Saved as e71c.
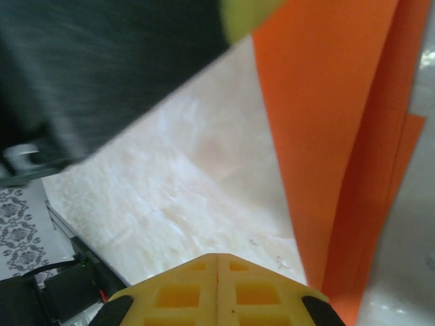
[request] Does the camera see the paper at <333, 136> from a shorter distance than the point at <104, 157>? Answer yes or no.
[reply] yes
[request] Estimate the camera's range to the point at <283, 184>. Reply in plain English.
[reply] 10.1cm.
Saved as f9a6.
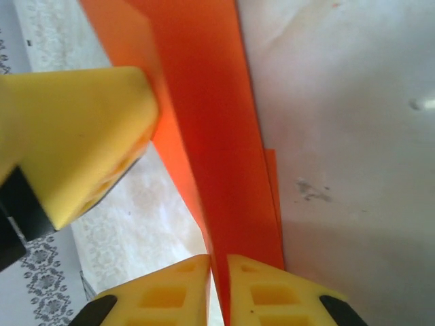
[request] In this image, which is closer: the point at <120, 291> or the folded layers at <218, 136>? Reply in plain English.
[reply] Should be the point at <120, 291>.
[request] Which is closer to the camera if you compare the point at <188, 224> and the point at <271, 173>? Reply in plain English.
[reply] The closer one is the point at <271, 173>.
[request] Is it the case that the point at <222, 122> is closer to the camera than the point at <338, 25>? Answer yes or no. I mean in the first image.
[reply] no
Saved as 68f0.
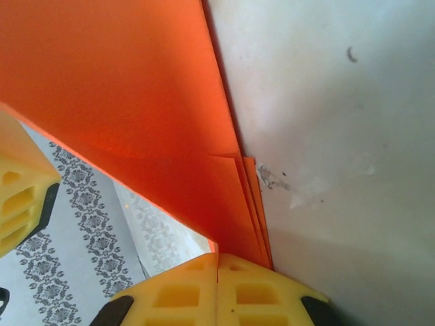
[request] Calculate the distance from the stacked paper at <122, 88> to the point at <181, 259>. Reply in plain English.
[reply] Around 15.3cm, point to point.
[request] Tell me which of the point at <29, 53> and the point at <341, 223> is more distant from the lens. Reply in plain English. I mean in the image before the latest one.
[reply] The point at <29, 53> is the more distant one.
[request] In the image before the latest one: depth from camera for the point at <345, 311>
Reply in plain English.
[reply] Roughly 5.6cm from the viewpoint.
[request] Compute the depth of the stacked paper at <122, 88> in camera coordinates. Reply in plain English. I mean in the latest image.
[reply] 6.9cm, roughly.
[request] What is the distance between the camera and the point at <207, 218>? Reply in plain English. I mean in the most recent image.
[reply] 8.2cm.
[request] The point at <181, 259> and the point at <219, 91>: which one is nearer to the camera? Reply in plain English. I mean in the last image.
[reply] The nearer one is the point at <219, 91>.
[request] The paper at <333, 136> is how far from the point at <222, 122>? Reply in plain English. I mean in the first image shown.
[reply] The distance is about 4.8cm.
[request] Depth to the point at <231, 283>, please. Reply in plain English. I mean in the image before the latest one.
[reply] Looks like 7.0cm.
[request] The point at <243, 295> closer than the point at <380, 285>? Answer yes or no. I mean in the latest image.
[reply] no
